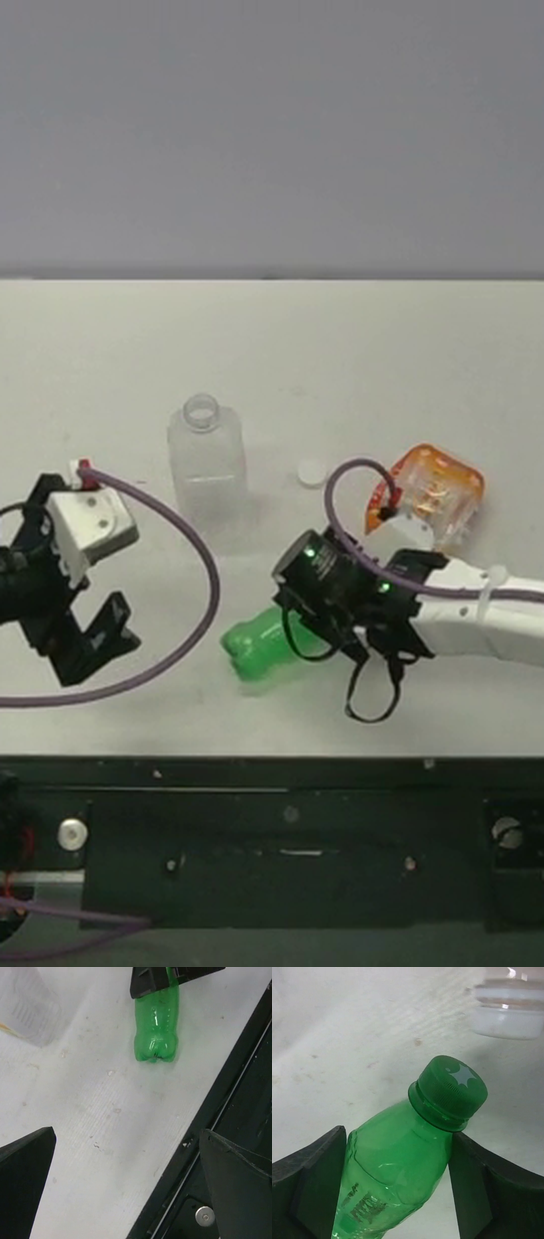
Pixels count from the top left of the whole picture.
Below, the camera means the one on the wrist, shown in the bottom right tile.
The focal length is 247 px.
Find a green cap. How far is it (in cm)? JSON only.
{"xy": [449, 1091], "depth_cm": 11.2}
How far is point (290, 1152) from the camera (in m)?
0.269
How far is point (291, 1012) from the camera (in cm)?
20.2
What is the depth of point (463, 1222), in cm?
11.1
